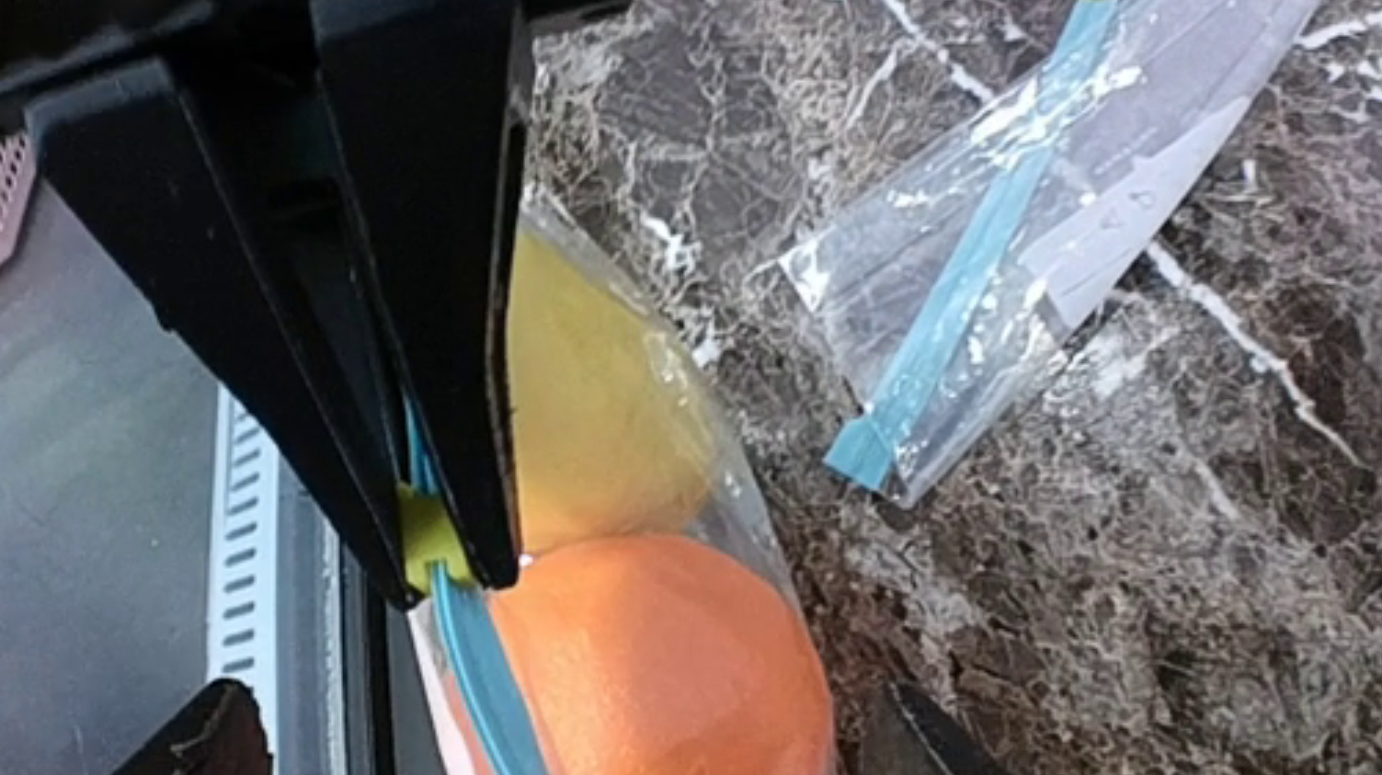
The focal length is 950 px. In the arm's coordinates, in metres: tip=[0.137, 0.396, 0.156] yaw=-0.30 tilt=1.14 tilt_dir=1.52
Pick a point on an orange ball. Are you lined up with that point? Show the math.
Orange ball: at (671, 677)
Spot straight below the gripper: (738, 768)
Offset right in the image ≈ -0.007 m
Offset up in the image ≈ 0.015 m
Image right, in the arm's axes = (cos(yaw), sin(yaw)) = (cos(-0.30), sin(-0.30)) = (0.955, -0.296)
Image up, in the arm's axes = (-sin(yaw), cos(yaw)) = (0.296, 0.955)
Move = offset right * image right + offset up * image up = -0.007 * (0.955, -0.296) + 0.015 * (0.296, 0.955) = (-0.002, 0.016) m
New position = tip + move = (0.137, 0.396) + (-0.002, 0.016) = (0.135, 0.412) m
Distance to move = sqrt((-0.002)^2 + 0.016^2) = 0.016 m
Lined up (within 0.02 m)? 0.016 < 0.02, so yes
